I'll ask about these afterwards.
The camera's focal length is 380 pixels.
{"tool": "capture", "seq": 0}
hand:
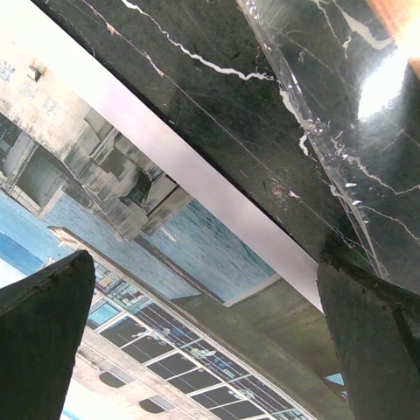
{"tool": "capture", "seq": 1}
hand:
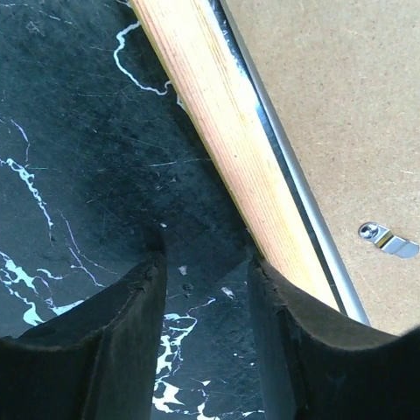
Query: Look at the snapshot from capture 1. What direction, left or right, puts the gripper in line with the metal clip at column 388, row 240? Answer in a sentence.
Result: Relative to the gripper, the metal clip at column 388, row 240 is on the right.
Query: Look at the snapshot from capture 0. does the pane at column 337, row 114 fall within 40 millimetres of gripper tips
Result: no
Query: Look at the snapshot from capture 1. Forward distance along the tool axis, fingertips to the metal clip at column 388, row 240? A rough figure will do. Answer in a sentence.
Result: The approach-axis offset between the TCP and the metal clip at column 388, row 240 is 16 millimetres.
